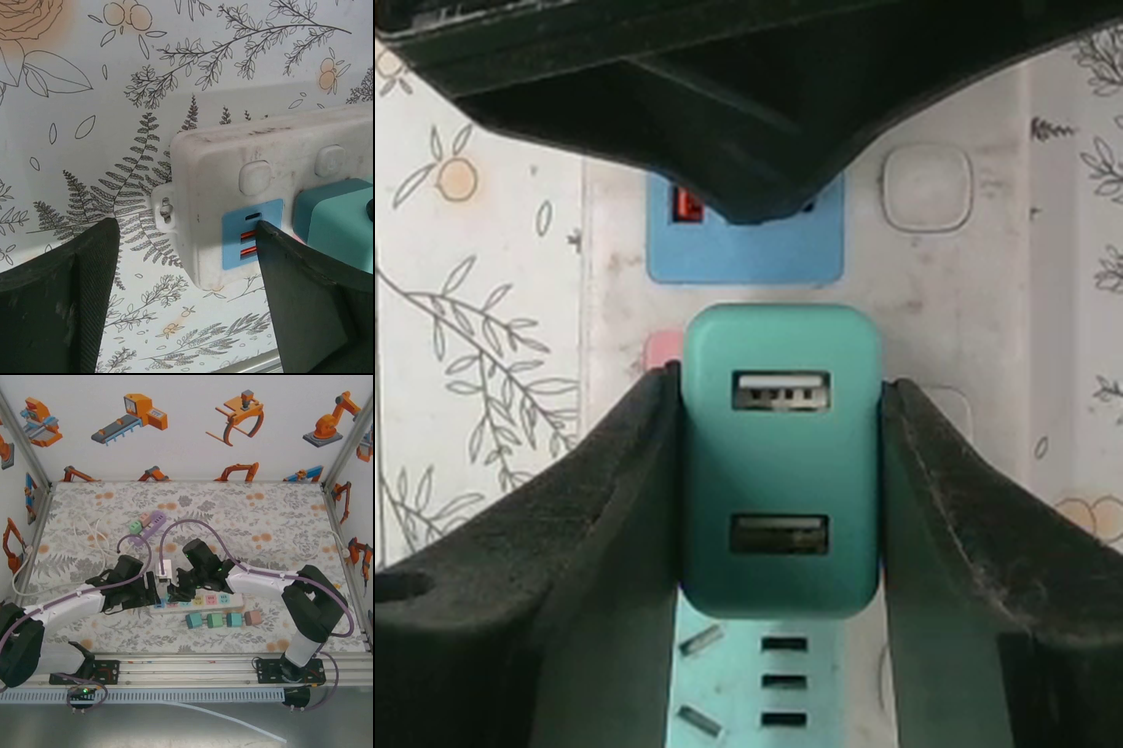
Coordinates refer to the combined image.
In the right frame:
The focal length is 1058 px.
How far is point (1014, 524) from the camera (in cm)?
9.1
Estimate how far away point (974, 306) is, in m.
0.181
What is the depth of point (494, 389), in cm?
20.9
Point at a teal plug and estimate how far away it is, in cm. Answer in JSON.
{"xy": [784, 497], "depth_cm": 13.2}
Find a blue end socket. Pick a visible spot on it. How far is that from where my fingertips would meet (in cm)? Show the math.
Where the fingertips would meet: pixel (783, 399), depth ~ 14.9 cm
Blue end socket: pixel (746, 240), depth ~ 18.1 cm
Forward = object depth - fingertip depth = 18.1 - 14.9 = 3.2 cm
Right of the fingertips ~ -0.7 cm
Down from the fingertips ~ -2.3 cm
Straight-line distance = sqrt(forward**2 + right**2 + down**2) = sqrt(3.2**2 + (-0.7)**2 + (-2.3)**2) = 4.0 cm
